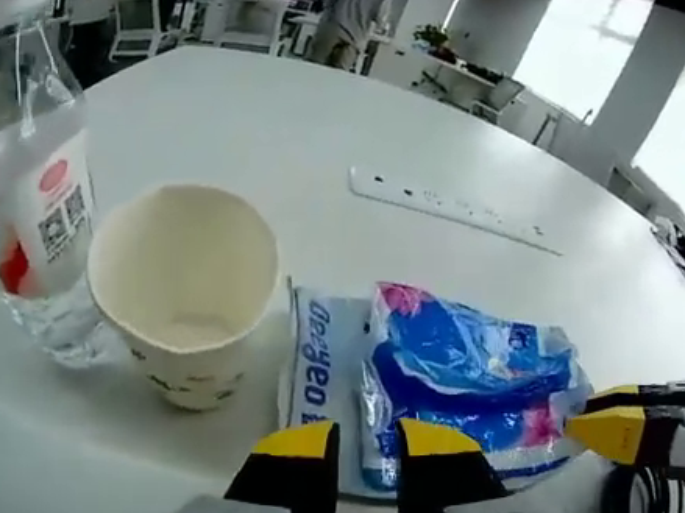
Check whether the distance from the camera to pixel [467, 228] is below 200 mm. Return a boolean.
false
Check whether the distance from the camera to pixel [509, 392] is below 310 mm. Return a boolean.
true
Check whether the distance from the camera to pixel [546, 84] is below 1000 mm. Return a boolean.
false
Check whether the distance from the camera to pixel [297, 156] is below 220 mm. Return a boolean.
false
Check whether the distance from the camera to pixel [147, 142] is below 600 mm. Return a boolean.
true
